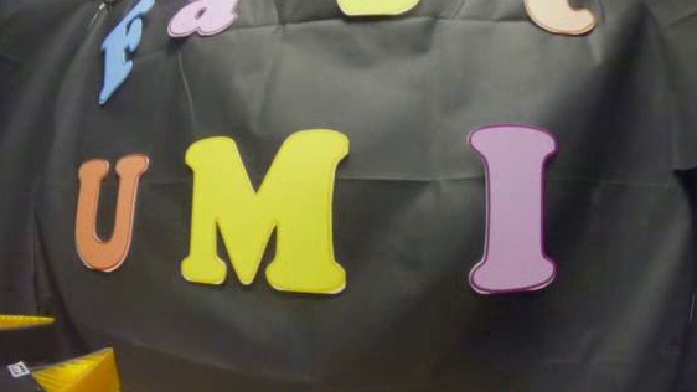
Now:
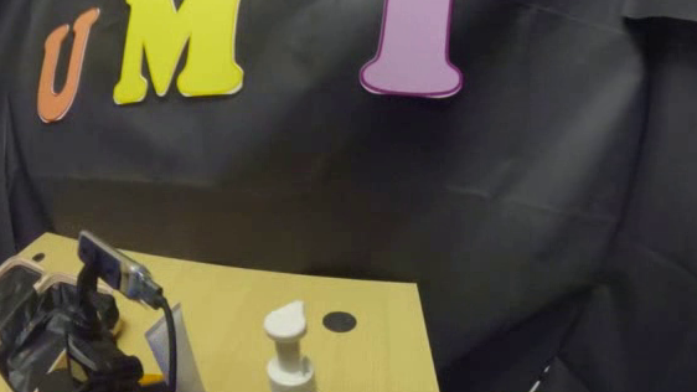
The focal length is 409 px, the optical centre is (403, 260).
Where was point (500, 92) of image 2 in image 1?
[583, 269]
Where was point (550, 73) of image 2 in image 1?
[613, 241]
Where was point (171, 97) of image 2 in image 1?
[259, 287]
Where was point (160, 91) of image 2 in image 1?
[244, 278]
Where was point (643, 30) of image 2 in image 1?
[688, 175]
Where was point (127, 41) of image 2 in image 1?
[193, 212]
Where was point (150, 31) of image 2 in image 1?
[224, 208]
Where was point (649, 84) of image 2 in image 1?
[696, 224]
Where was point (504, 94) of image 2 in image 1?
[586, 272]
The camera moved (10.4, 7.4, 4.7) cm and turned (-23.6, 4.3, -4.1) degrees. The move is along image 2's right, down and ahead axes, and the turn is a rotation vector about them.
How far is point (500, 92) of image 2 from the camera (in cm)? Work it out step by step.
In image 1: (583, 269)
Lens distortion: too large to triangulate
Depth ≈ 64.6 cm
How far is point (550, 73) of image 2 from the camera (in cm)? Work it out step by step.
In image 1: (613, 241)
Lens distortion: too large to triangulate
Depth ≈ 62.9 cm
